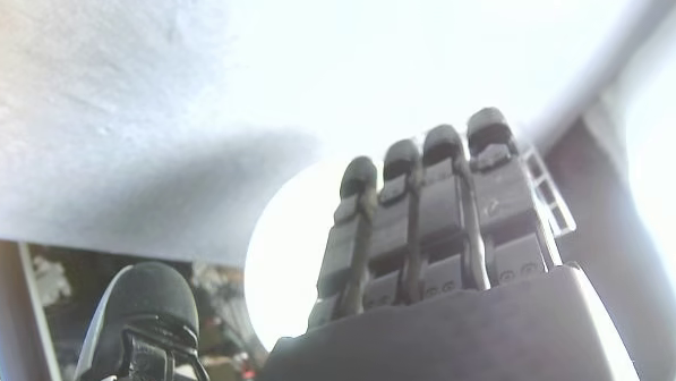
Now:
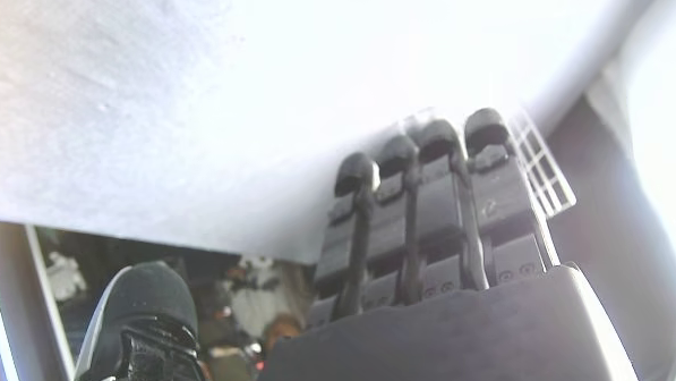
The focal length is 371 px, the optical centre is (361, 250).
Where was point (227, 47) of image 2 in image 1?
[231, 73]
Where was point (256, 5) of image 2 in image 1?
[263, 34]
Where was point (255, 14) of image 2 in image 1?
[261, 42]
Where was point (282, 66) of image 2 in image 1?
[286, 91]
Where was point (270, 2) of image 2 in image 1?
[276, 32]
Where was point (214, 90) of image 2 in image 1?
[217, 114]
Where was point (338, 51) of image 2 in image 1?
[342, 77]
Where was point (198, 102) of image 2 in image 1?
[200, 125]
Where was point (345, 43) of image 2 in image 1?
[350, 70]
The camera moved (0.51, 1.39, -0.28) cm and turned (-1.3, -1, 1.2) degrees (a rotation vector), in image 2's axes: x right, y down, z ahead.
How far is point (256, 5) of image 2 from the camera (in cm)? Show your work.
Match in image 1: (263, 34)
Lens distortion: small
Corrected for the turn = (263, 34) rotated by (1.3, 1, -1.2) degrees = (264, 26)
Parallax in y = 26 - 5 = 21 px
Pixels from centre = 26 - 250 = -224 px
Depth = (focal length * move down - pixels from centre * move ahead) / parallax = (371 * 1.39 - (-224) * (-0.28)) / 21 = (515.69 - 62.72) / 21 = 452.97 / 21 = 21.6 cm
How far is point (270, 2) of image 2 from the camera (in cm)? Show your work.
Match in image 1: (276, 32)
Lens distortion: small
Corrected for the turn = (276, 32) rotated by (1.3, 1, -1.2) degrees = (277, 23)
Parallax in y = 23 - 2 = 21 px
Pixels from centre = 23 - 250 = -227 px
Depth = (focal length * move down - pixels from centre * move ahead) / parallax = (371 * 1.39 - (-227) * (-0.28)) / 21 = (515.69 - 63.56) / 21 = 452.13 / 21 = 21.5 cm
